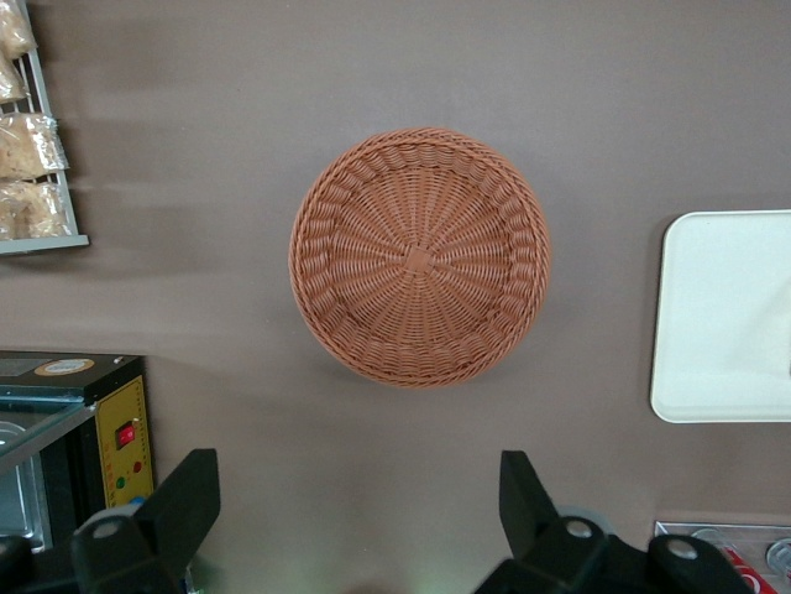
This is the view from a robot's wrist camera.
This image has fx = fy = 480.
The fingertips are 44.1 cm off the table.
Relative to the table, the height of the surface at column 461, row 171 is 2.4 cm.
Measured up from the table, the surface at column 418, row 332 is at 1.5 cm.
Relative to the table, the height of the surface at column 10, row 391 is 11.1 cm.
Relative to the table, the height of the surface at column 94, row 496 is 10.9 cm.
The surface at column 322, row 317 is 4.3 cm above the table.
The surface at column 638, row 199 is 0.0 cm above the table.
